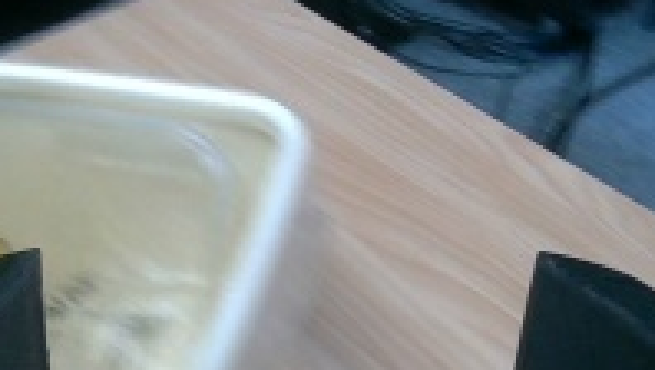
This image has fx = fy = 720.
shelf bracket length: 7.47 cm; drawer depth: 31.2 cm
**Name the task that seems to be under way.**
Possibly reaching toward a container

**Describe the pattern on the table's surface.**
Light brown wood grain

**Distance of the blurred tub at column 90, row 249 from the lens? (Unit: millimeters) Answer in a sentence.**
The blurred tub at column 90, row 249 sits about 342 mm away.

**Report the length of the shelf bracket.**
7.47 cm

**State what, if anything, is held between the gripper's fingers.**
The gripper doesn't appear to be holding anything.

